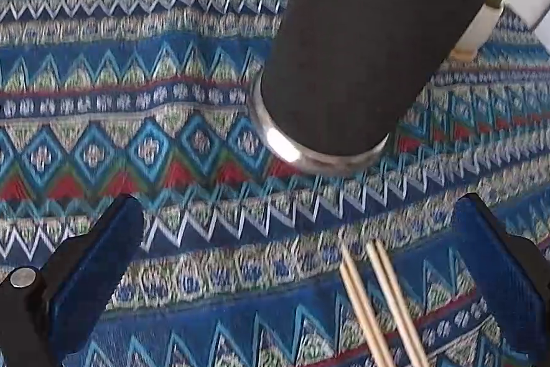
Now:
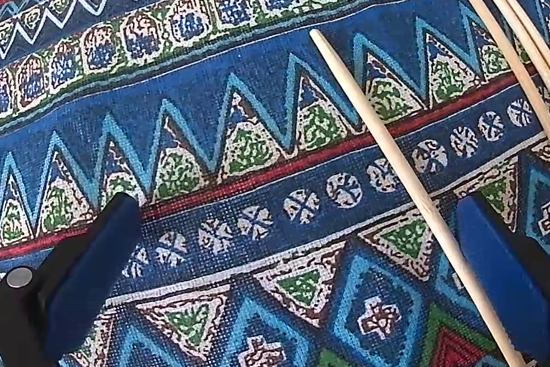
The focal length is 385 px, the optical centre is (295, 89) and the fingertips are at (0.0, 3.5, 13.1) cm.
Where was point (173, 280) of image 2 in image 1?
out of view
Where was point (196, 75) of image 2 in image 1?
[195, 319]
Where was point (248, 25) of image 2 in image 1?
[230, 291]
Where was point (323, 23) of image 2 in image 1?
[278, 295]
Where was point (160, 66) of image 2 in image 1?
[169, 309]
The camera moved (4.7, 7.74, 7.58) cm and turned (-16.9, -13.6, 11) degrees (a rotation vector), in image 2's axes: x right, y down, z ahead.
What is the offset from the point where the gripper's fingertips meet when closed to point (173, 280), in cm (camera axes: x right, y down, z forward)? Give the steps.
In image 1: out of view, so can't triangulate
Depth by eye ≈ 10.5 cm
Right of the camera ≈ -3.8 cm
Down from the camera ≈ 6.0 cm
From the fingertips = (right, down, depth) − fingertips = (-3.8, 6.0, 10.5) − (0.0, 3.5, 13.1) = (-3.8, 2.5, -2.6) cm
Between the fingers? maybe
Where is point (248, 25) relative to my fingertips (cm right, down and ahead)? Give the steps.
In image 1: (230, 291)
Lens distortion: too large to triangulate
Depth by eye ≈ 14.4 cm
Right of the camera = (x − centre x) × depth / focal length = (248 − 295) × 14.4 / 385 = -1.8 cm
Down from the camera = (y − centre y) × depth / focal length = (25 − 89) × 14.4 / 385 = -2.4 cm
From the fingertips = (right, down, depth) − fingertips = (-1.8, -2.4, 14.4) − (0.0, 3.5, 13.1) = (-1.8, -5.9, 1.3) cm
Between the fingers? no
